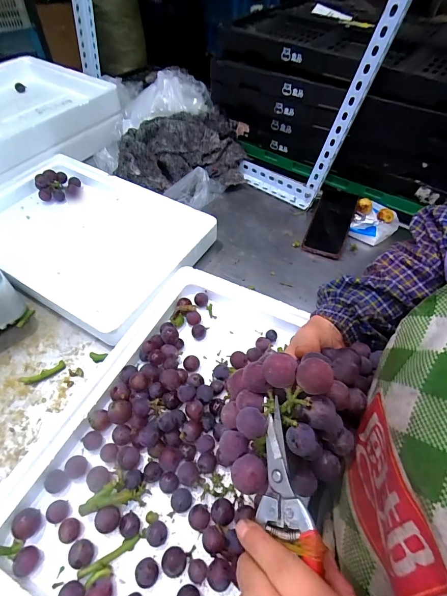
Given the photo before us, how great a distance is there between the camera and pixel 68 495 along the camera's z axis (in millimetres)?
366

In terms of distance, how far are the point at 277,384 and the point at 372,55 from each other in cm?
55.1

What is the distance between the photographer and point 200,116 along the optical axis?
2.544 feet

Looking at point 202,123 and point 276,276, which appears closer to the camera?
point 276,276

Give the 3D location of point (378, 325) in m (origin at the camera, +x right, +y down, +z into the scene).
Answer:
(0.180, 0.032, 0.372)

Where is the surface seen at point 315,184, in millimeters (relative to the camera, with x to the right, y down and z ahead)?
(195, -239, 674)

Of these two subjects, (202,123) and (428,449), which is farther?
(202,123)

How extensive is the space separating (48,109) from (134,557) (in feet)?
2.99

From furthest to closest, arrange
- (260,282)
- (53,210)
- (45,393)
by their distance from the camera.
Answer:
(53,210) → (260,282) → (45,393)

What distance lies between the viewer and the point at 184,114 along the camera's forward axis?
75.4cm

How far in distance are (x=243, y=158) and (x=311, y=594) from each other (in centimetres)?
77.2

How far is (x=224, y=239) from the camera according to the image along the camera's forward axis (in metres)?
0.65

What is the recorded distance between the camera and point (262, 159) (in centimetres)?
78.2

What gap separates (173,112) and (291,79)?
297 millimetres

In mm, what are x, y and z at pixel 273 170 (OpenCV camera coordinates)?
(121, -310, 775)

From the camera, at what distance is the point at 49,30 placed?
72.28 inches

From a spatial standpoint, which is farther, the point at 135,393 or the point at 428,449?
the point at 135,393

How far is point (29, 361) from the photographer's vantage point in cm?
47.5

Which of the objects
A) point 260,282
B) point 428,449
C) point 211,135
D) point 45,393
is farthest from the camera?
point 211,135

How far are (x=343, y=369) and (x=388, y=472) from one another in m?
0.08

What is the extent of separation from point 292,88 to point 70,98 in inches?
21.90

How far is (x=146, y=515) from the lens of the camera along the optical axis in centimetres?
35.1

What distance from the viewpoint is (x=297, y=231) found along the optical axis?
67.1cm
